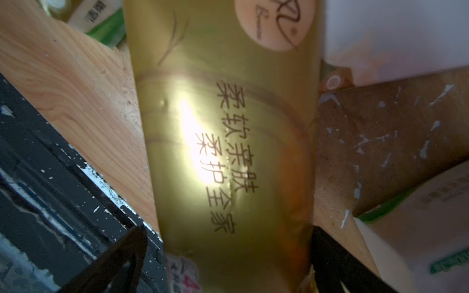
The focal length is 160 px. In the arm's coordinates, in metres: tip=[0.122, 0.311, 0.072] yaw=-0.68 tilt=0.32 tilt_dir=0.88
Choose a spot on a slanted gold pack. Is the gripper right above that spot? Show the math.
Slanted gold pack: at (223, 141)
Going straight down, the gripper lands at: (230, 236)
Offset right in the picture ≈ -0.003 m
Offset up in the picture ≈ 0.055 m
Picture right, in the arm's axes = (cos(yaw), sin(yaw)) = (cos(-0.68), sin(-0.68)) = (0.778, -0.629)
Picture up, in the arm's axes = (-sin(yaw), cos(yaw)) = (0.629, 0.778)
Move = offset right × picture right + offset up × picture up = -0.003 × (0.778, -0.629) + 0.055 × (0.629, 0.778) = (0.032, 0.045) m
New position = tip + move = (0.122, 0.311) + (0.032, 0.045) = (0.154, 0.356) m
Distance to move = √(0.032² + 0.045²) = 0.055 m
Lined up (within 0.02 m)? 0.055 ≥ 0.02, so no
